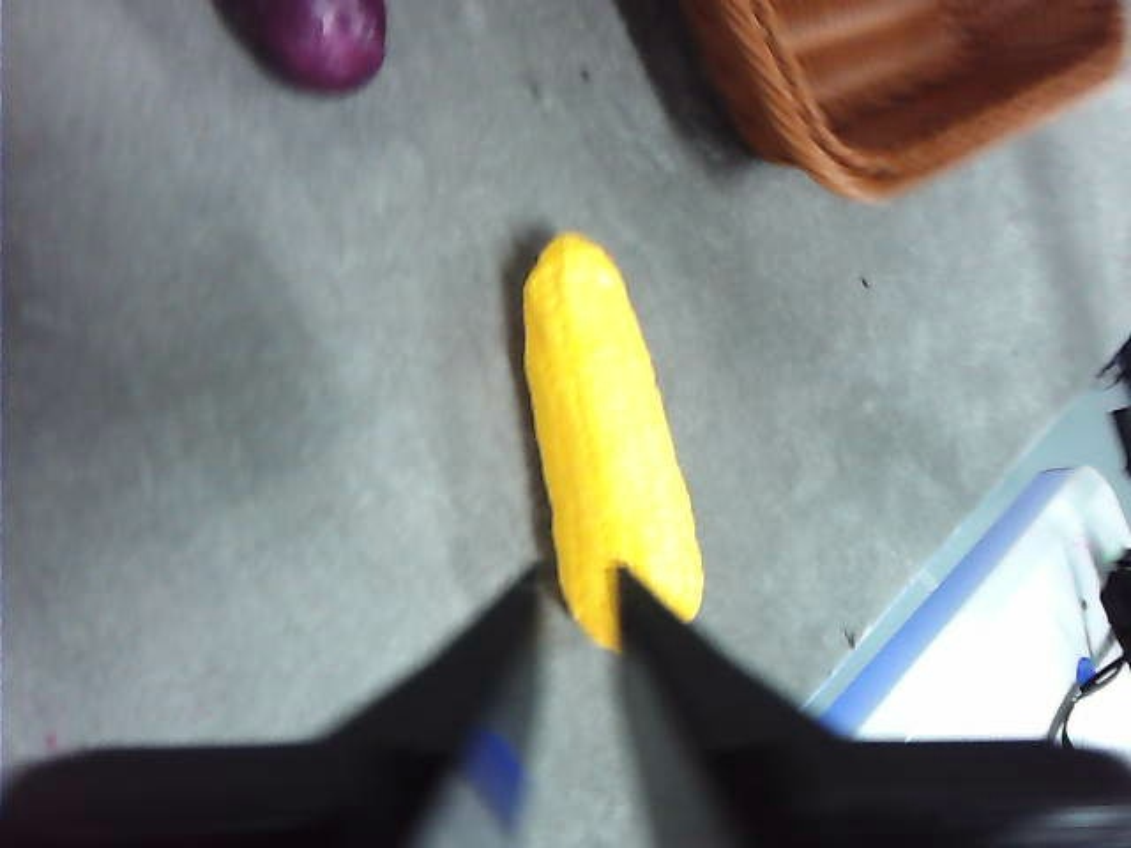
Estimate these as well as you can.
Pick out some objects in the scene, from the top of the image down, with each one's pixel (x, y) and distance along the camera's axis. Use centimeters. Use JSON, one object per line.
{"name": "brown basket", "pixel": [872, 98], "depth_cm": 35.7}
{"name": "yellow toy banana", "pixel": [615, 486], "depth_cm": 23.6}

